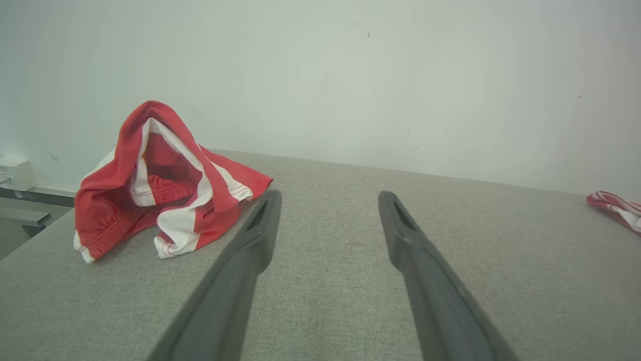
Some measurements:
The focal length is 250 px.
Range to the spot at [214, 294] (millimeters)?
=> 65 mm.
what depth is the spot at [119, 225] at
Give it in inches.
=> 9 in.
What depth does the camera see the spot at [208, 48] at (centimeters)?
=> 56 cm.
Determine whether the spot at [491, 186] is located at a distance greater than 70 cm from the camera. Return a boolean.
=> False
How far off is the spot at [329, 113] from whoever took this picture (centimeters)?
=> 62 cm.
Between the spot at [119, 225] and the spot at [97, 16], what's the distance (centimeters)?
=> 61 cm.
